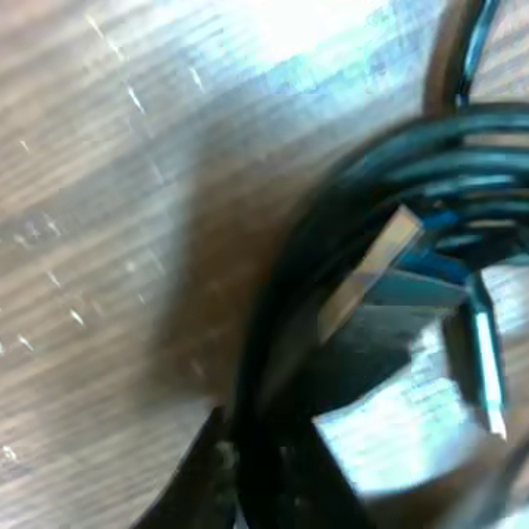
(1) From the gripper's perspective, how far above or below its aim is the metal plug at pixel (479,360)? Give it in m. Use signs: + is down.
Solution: -0.009
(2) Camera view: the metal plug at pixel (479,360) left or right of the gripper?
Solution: right
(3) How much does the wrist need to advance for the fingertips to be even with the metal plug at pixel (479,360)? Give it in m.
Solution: 0.011
